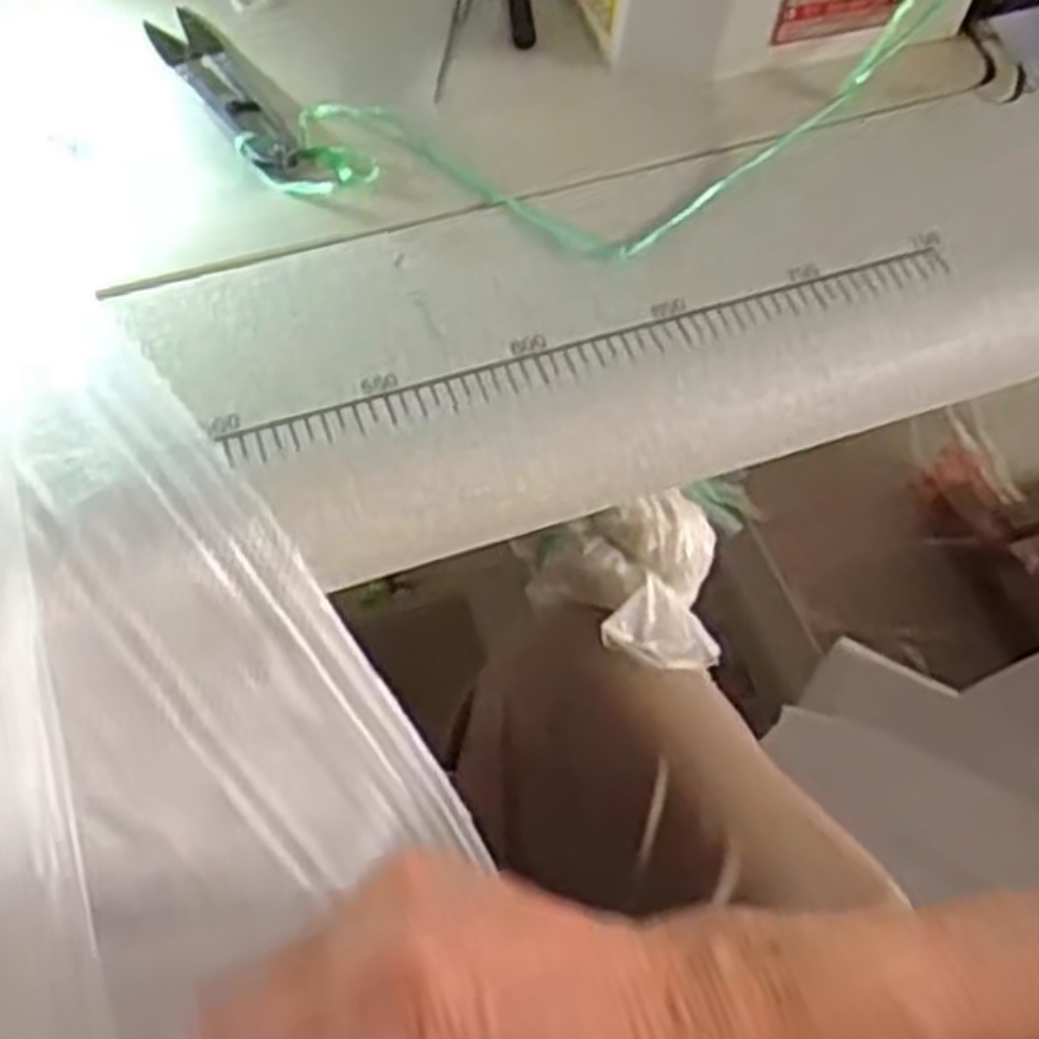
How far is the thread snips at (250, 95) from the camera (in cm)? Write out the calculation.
Edges: (176, 11), (320, 181)
Actual size: about 8.1 cm
Apparent size = sqrt((320 - 176)^2 + (181 - 11)^2) = 223 px
Focal length: about 1240 px
Distance from the camera = focal length * actual size / apparent size = 1240 * 8.1 / 223 = 45.0 cm
